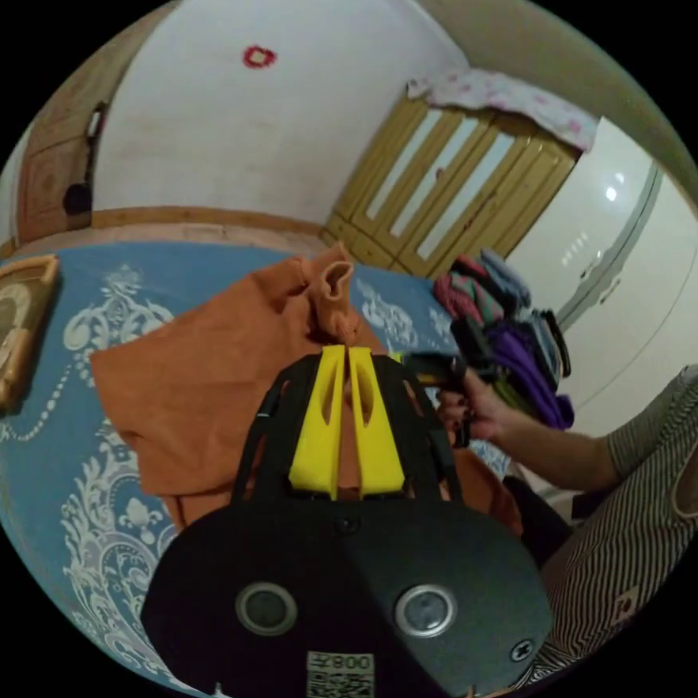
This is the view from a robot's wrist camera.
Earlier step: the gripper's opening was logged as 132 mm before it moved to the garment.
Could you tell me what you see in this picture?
A fisheye view shows a gripper over an orange garment on a blue and white patterned surface, with a person in a striped top on the right, a pile of folded clothes, and wardrobes behind.
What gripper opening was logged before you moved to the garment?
132 mm
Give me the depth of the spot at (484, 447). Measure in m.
0.65
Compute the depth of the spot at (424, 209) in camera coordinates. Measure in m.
2.31
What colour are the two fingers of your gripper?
The gripper's fingers are yellow.
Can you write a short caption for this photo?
A hand-held gripper reaches for a garment spread out on a patterned bed in a bedroom.
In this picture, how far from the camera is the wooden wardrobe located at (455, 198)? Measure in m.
2.02
